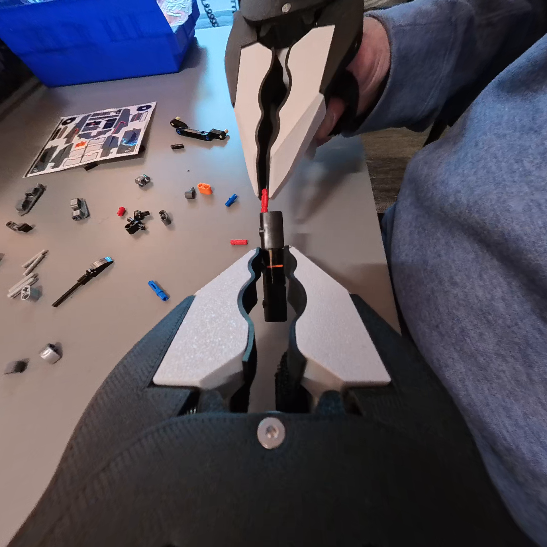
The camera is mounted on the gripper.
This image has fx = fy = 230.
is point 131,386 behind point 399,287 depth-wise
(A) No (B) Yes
(A) No

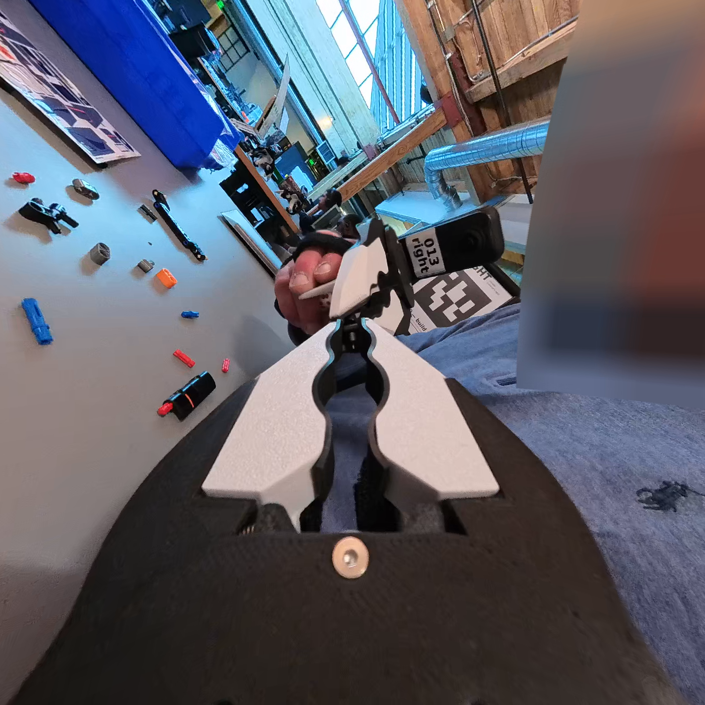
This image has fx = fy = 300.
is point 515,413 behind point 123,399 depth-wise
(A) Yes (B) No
(A) Yes

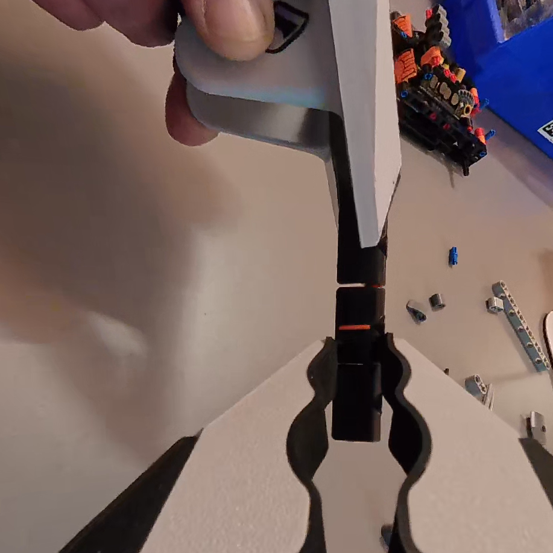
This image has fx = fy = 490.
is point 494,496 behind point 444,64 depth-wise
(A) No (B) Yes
(A) No

